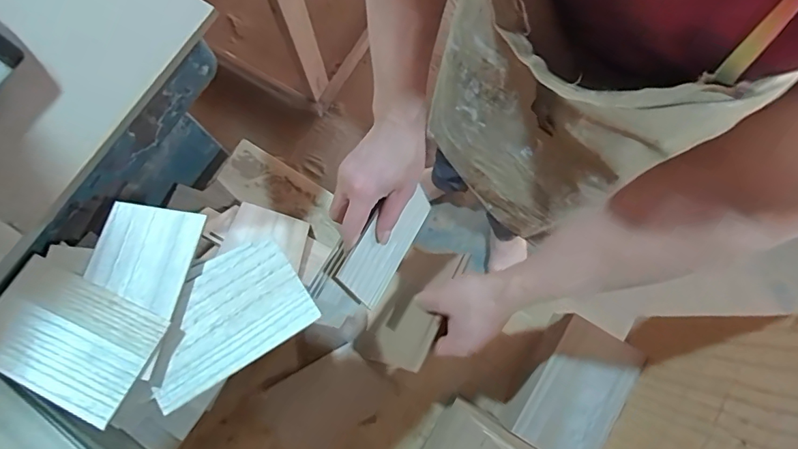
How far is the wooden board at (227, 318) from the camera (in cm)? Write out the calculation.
Opposite edges: (153, 398), (311, 297)
Real span ≈ 17.5 cm
Apparent span = sqrt((311 - 153)^2 + (398 - 297)^2) = 188 px
Focal length ≈ 470 px
Depth = focal length * real span / apparent span = 470 * 17.5 / 188 = 43.8 cm
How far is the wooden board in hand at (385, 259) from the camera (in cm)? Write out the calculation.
Opposite edges: (419, 185), (354, 298)
Real span ≈ 15.7 cm
Apparent span = sqrt((419 - 354)^2 + (298 - 185)^2) = 130 px
Depth = focal length * real span / apparent span = 470 * 15.7 / 130 = 56.8 cm
